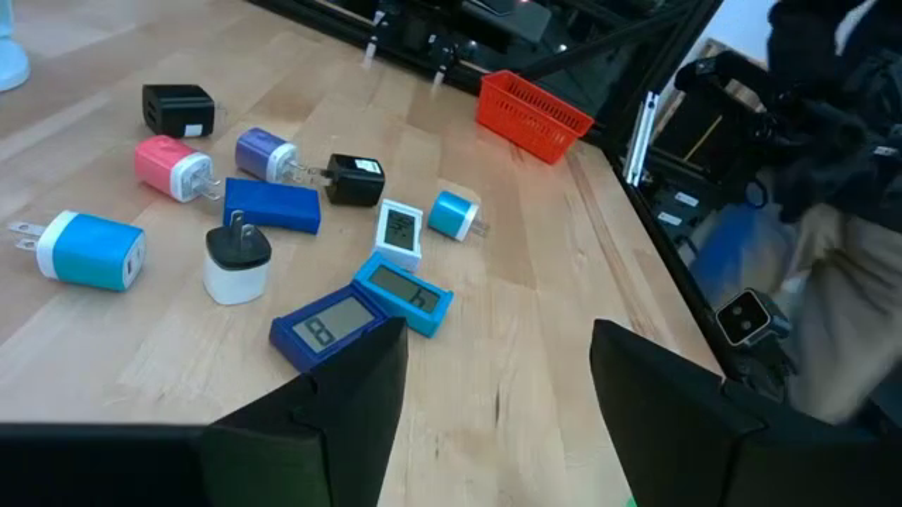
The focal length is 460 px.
fingertip advance needed to reach the black plug cube at [176, 104]:
256 mm.
horizontal and vertical end effector correction for the black plug cube at [176, 104]:
Left: 217 mm / up: 48 mm.
distance from fingertips to the dark blue block:
251 mm.
